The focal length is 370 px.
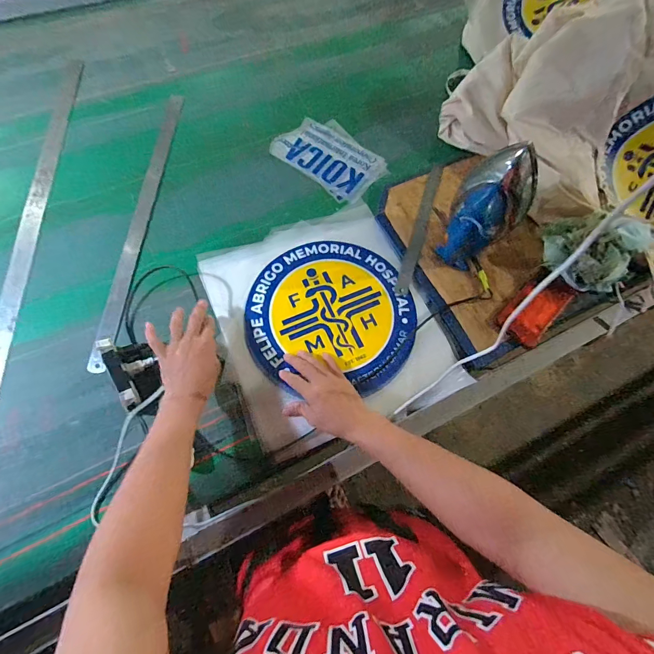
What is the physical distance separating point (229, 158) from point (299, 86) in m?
0.29

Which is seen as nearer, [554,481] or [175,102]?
[175,102]

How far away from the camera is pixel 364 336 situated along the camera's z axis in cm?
63.7

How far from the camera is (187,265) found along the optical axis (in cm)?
67.7

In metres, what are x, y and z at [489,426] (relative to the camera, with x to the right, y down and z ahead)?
(0.652, 0.397, 1.492)

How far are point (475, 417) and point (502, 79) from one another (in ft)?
3.87

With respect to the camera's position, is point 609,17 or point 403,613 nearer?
point 403,613

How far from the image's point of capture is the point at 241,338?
625 mm

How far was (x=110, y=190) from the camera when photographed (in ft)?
2.37

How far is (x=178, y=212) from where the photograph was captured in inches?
28.13

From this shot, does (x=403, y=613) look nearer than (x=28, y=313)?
Yes

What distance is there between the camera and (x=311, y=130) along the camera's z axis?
81.2 centimetres

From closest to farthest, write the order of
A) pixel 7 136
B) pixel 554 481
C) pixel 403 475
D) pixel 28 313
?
pixel 403 475 → pixel 28 313 → pixel 7 136 → pixel 554 481

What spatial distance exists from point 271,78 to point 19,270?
0.67 m

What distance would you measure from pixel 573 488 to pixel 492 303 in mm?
1208

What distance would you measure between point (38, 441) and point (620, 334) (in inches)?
77.40

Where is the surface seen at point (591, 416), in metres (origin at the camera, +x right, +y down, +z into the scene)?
(1.097, 0.369, 1.540)

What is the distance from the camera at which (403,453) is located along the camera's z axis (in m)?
0.48

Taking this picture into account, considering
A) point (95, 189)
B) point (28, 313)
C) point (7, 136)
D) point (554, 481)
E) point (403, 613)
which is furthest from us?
point (554, 481)

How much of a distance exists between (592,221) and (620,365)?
4.058ft

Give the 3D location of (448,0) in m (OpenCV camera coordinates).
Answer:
(0.333, -0.894, 1.019)

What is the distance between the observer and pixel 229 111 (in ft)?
2.63

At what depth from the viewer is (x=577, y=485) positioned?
1.43m
